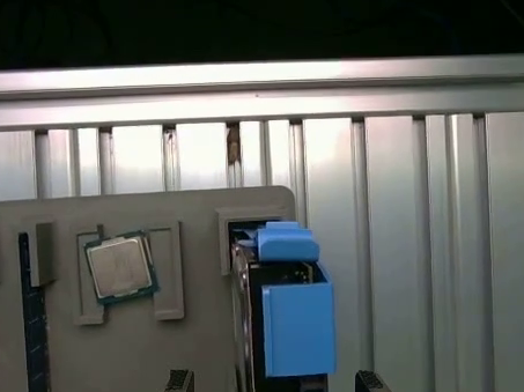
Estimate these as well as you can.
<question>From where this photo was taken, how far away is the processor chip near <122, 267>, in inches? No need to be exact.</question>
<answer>10 in</answer>
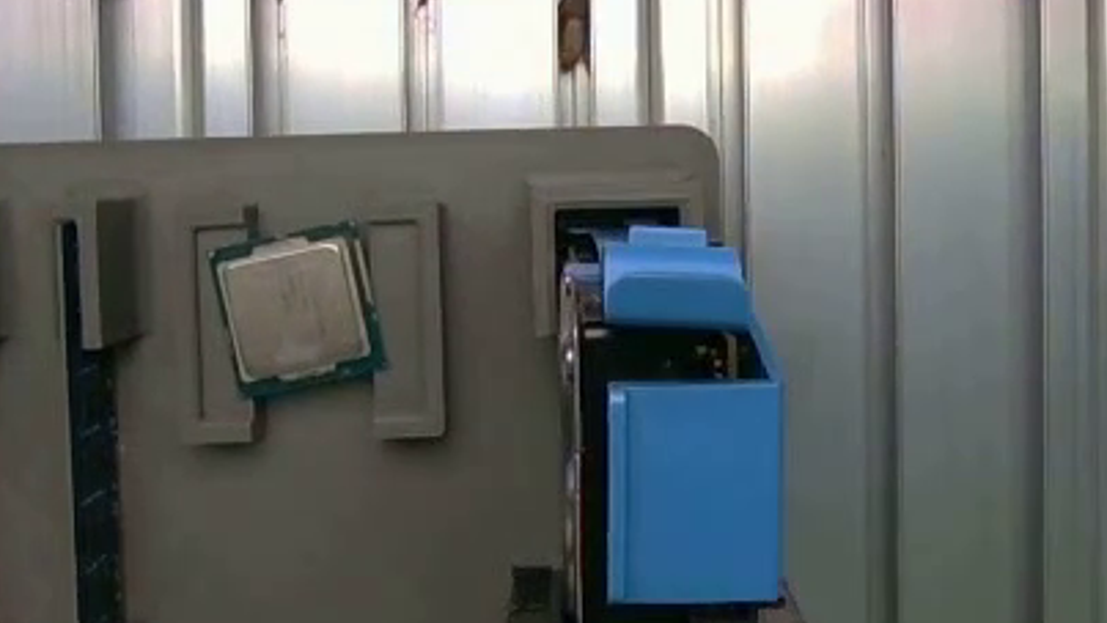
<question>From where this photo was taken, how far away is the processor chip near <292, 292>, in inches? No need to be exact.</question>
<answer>10 in</answer>
